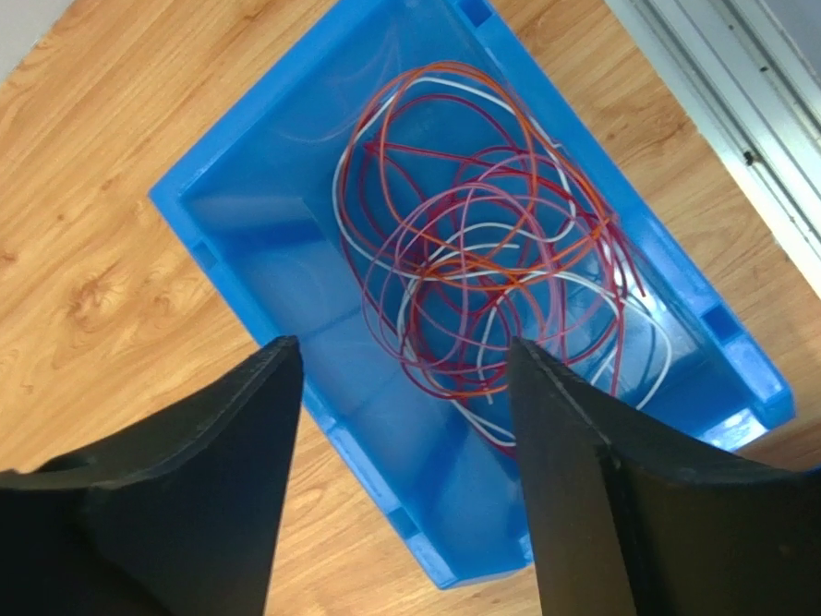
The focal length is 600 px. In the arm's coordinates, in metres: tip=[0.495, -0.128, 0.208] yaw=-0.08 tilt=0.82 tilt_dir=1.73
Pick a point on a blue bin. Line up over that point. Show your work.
Blue bin: at (242, 196)
Spot straight below the gripper: (490, 286)
Gap right in the image ≈ -0.107 m
Gap up in the image ≈ 0.047 m
Image right, in the arm's axes = (cos(yaw), sin(yaw)) = (cos(-0.08), sin(-0.08)) = (0.997, -0.080)
Image up, in the arm's axes = (-sin(yaw), cos(yaw)) = (0.080, 0.997)
Move = gap right × image right + gap up × image up = -0.107 × (0.997, -0.080) + 0.047 × (0.080, 0.997) = (-0.103, 0.055) m
Target = tip + move = (0.495, -0.128) + (-0.103, 0.055) = (0.392, -0.073) m
Length of the move = √((-0.103)² + 0.055²) = 0.117 m
Lined up to begin with (within 0.02 m)? 0.117 ≥ 0.02, so no
